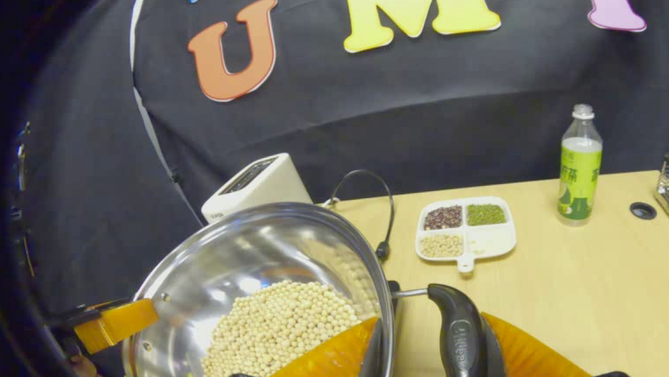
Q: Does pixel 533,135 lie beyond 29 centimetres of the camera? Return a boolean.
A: true
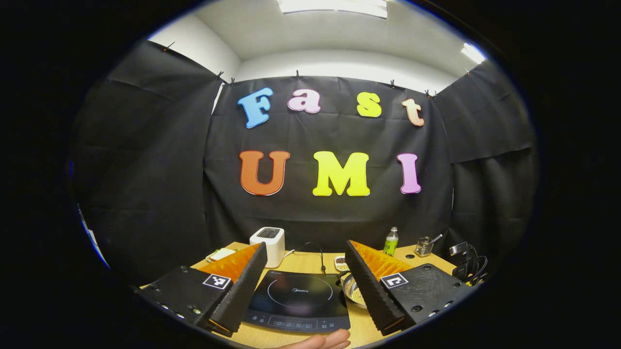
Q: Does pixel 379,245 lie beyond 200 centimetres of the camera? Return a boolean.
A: false
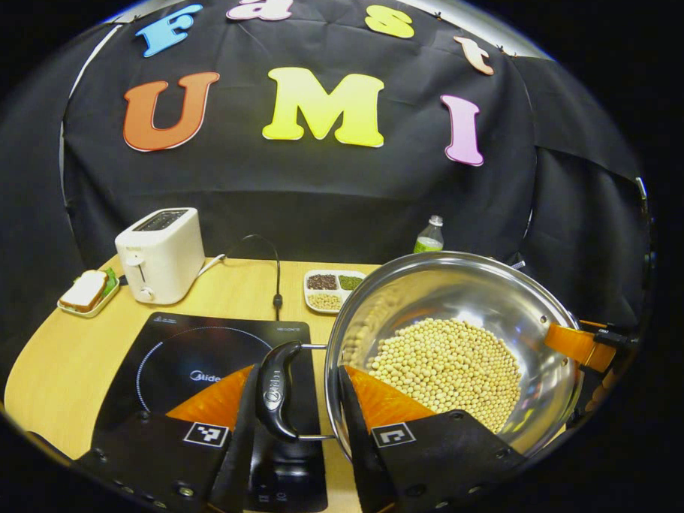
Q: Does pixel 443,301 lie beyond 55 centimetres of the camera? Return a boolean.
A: false
